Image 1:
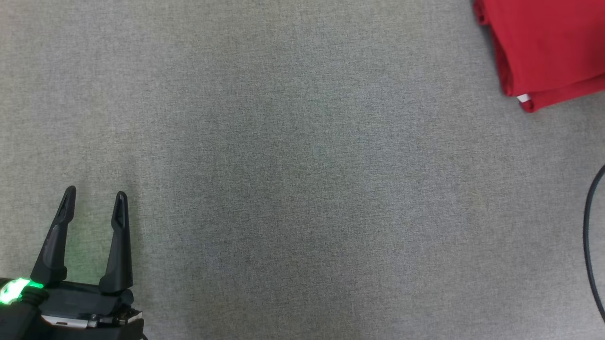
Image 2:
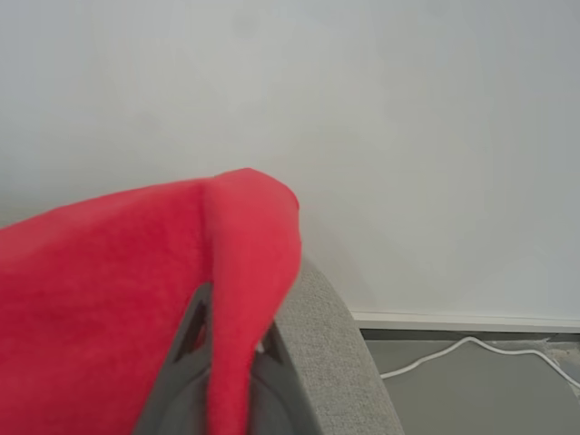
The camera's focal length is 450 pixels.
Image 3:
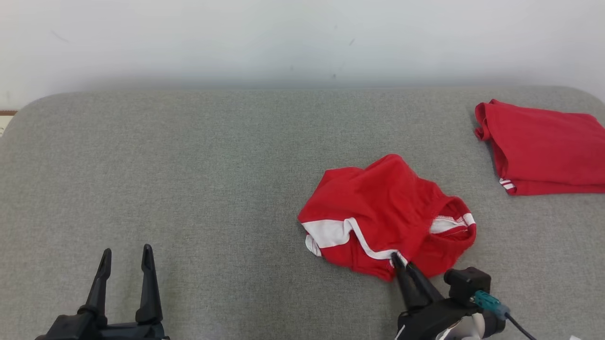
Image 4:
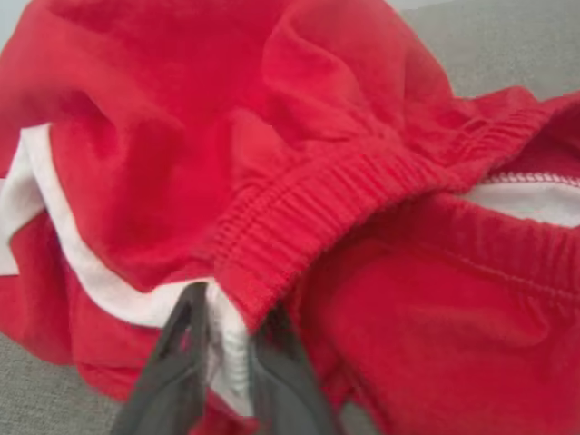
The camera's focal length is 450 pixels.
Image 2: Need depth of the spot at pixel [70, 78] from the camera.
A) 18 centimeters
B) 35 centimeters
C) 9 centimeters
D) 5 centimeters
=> B)
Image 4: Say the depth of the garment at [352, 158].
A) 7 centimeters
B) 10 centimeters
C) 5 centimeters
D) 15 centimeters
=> B)
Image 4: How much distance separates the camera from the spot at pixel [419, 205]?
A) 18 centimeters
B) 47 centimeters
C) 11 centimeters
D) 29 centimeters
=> C)
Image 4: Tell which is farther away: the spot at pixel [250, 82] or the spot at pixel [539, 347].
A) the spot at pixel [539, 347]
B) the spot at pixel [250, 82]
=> B)
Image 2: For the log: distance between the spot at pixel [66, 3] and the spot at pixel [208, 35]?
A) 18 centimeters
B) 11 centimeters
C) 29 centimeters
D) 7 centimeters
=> B)
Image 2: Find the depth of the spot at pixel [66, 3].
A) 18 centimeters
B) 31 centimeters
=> B)
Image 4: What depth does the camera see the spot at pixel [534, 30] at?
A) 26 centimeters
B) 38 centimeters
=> A)
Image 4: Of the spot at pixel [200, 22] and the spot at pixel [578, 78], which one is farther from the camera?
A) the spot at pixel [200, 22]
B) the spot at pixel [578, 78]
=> B)
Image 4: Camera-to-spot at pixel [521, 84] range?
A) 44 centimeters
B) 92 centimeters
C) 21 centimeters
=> C)
